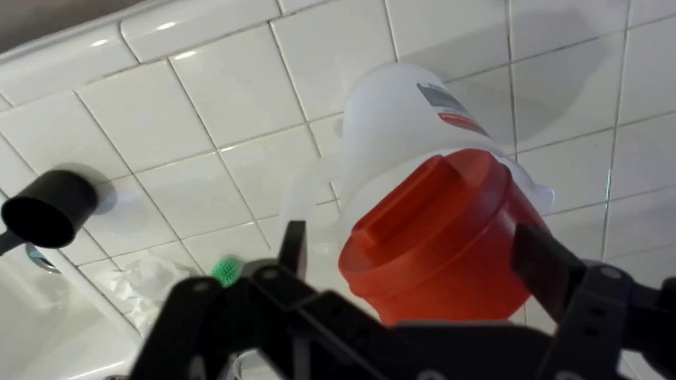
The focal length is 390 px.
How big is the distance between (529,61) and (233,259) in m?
0.446

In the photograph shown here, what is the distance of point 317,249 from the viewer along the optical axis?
0.545 m

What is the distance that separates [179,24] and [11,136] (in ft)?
0.820

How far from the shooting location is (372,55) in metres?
0.397

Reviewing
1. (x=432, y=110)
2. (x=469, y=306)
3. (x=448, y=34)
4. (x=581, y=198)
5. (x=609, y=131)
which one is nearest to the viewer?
(x=469, y=306)

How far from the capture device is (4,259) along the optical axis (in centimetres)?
82.2

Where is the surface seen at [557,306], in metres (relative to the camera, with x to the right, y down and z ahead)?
(0.072, 0.039, 0.129)

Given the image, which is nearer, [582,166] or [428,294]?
[428,294]

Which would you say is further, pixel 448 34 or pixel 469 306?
pixel 448 34

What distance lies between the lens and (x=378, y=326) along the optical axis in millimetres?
87

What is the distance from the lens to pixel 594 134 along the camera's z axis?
450 millimetres

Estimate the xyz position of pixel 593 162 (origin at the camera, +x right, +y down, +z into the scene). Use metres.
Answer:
(0.309, -0.034, 0.470)

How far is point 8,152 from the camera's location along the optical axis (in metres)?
0.455

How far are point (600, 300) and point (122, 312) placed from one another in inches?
26.84

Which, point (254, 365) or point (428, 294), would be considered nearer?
point (428, 294)

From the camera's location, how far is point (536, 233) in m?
0.143

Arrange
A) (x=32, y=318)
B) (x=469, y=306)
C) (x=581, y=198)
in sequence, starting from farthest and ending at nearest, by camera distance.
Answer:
(x=32, y=318)
(x=581, y=198)
(x=469, y=306)

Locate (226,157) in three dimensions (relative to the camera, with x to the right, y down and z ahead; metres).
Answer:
(-0.135, -0.040, 0.461)

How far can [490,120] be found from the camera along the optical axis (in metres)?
0.438

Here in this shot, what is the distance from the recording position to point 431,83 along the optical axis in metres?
0.345

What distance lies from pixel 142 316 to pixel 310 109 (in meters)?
0.409

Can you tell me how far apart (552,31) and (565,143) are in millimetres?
135

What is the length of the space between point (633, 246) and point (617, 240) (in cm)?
2.9
